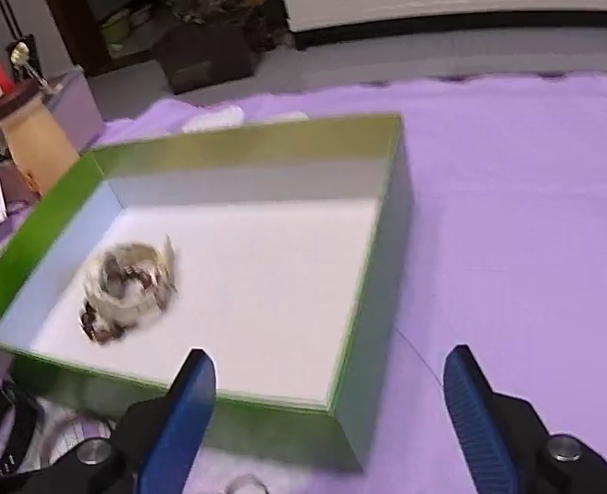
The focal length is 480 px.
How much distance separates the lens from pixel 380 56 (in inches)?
64.25

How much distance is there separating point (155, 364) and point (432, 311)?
0.175 m

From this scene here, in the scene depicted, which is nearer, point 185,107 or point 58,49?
point 185,107

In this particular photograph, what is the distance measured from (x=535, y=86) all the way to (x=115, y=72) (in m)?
2.583

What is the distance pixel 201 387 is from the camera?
107mm

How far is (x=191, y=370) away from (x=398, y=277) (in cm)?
18.4

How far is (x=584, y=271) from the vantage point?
0.254 meters

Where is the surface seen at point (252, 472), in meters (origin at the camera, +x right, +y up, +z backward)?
(-0.027, -0.115, -0.223)

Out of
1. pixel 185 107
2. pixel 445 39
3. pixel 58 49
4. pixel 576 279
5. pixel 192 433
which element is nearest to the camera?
pixel 192 433

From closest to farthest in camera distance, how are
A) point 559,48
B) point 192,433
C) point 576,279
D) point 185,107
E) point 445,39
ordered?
point 192,433, point 576,279, point 185,107, point 559,48, point 445,39

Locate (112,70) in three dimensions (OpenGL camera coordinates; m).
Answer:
(-1.142, 1.029, -2.522)

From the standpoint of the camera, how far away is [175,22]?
1867mm

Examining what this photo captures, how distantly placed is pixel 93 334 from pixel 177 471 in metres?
0.256

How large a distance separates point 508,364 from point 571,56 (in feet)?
5.141

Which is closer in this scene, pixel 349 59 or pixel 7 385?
pixel 7 385

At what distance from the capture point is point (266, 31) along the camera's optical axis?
6.103 ft

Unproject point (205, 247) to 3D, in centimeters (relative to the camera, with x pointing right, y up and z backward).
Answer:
(-7.5, 0.0, -36.0)

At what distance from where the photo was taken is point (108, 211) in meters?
0.416

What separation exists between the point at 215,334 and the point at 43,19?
2.756 metres

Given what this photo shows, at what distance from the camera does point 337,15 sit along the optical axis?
1.677 m

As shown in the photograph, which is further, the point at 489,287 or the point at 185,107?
the point at 185,107

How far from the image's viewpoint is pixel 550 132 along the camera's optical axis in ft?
1.182

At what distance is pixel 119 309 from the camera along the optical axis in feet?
0.979
